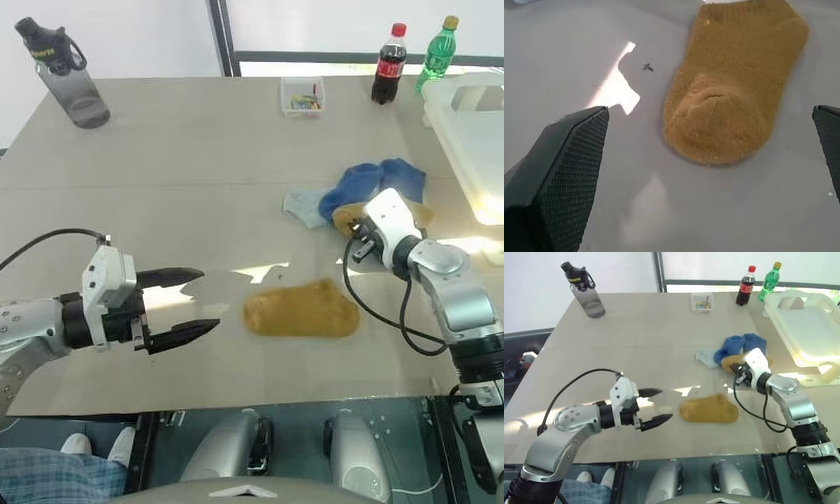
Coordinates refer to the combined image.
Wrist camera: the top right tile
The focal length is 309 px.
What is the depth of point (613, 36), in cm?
25.2
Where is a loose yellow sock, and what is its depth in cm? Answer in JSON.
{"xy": [733, 85], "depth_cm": 21.1}
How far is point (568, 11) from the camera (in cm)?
26.6
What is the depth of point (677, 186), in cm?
17.0
